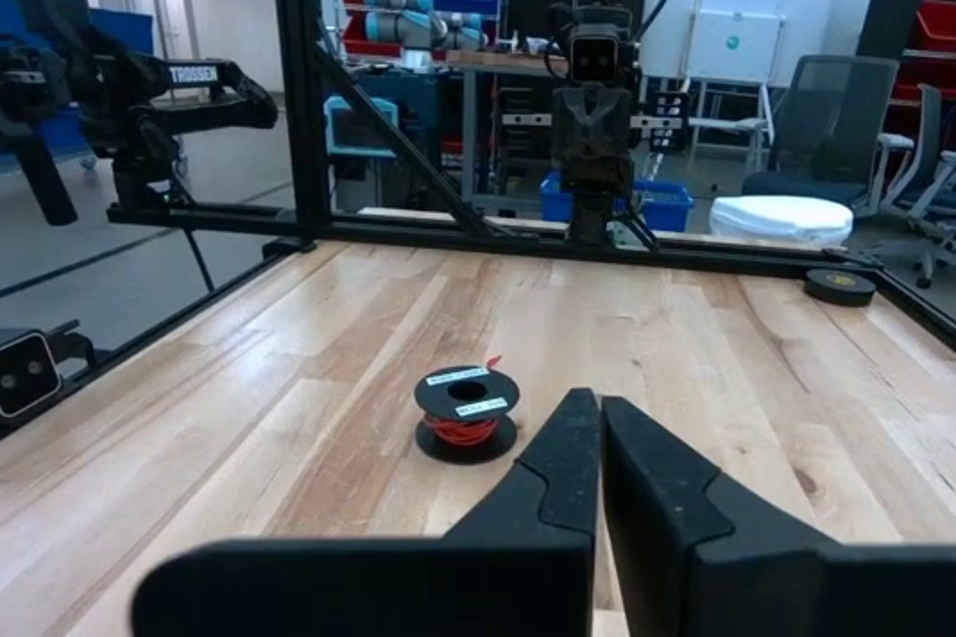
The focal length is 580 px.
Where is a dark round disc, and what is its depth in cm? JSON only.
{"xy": [835, 287], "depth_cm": 66.3}
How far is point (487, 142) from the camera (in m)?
2.765
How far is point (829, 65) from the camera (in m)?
2.704
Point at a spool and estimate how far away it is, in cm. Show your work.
Position in the image: (468, 394)
Endpoints: (466, 367), (466, 464)
Size in the image = 464 - 367 = 97 px
True size ≈ 6.4 cm
Depth = focal length × true size / size in the image = 580 × 6.4 / 97 = 38.3 cm
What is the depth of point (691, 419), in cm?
42.0
